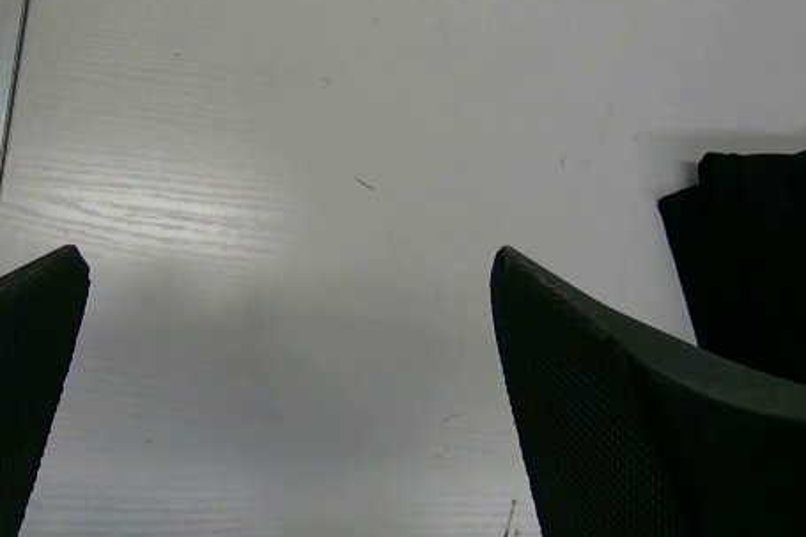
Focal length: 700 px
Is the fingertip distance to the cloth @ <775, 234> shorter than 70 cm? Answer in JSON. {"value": true}
